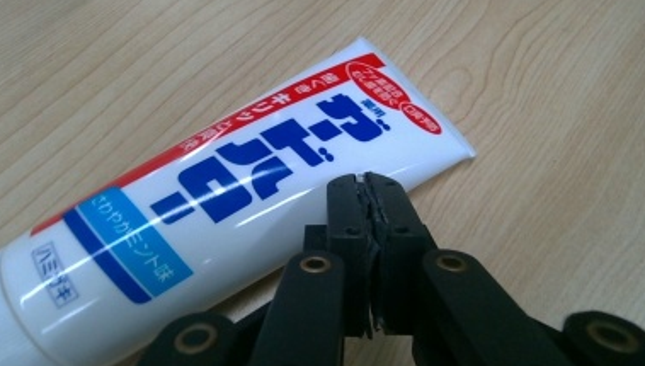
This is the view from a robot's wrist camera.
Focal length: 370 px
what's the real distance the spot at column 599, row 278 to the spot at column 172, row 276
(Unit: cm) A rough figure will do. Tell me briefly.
roughly 13 cm
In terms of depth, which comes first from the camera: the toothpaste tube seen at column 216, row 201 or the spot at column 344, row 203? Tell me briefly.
The nearer one is the spot at column 344, row 203.
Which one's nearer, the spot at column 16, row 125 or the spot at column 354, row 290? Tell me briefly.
Pretty sure it's the spot at column 354, row 290.
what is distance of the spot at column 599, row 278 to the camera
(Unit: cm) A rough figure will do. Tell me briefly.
Maybe 11 cm.
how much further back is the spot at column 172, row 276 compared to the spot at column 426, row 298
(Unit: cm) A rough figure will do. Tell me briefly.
Around 3 cm, I think.
